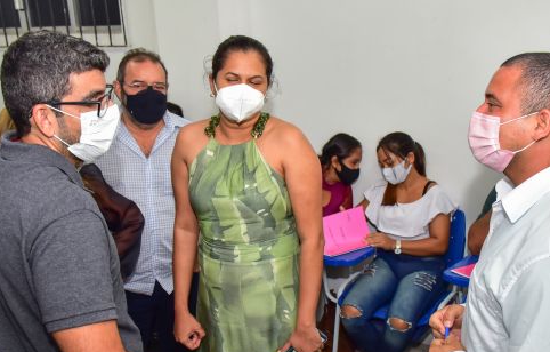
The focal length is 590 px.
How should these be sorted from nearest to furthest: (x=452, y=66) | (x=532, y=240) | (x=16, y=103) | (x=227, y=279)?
(x=532, y=240) < (x=16, y=103) < (x=227, y=279) < (x=452, y=66)

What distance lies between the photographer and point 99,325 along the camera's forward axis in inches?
44.5

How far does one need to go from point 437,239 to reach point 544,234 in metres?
2.06

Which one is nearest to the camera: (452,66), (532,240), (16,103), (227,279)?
(532,240)

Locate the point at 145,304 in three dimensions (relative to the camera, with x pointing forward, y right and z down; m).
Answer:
(2.40, -0.53, 0.53)

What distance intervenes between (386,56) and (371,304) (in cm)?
141

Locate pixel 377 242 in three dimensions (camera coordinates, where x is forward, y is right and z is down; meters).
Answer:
(3.06, 0.54, 0.35)

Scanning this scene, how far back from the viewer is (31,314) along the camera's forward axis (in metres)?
1.21

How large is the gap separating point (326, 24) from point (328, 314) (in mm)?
1703

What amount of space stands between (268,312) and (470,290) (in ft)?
3.08

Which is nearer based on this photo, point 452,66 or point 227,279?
point 227,279

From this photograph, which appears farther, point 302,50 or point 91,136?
point 302,50

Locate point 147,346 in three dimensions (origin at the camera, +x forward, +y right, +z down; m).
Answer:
(2.53, -0.55, 0.74)

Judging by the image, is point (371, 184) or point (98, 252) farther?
point (371, 184)

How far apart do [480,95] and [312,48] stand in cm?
105

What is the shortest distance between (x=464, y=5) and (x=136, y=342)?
8.36ft

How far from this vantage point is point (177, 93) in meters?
3.83

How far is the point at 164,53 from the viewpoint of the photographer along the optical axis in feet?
12.5

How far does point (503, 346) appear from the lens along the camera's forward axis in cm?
112

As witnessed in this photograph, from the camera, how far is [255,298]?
2.00 meters

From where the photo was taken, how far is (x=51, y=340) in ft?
4.03

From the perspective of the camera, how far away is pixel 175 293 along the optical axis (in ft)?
7.11

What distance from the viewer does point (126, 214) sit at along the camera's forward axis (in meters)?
1.98
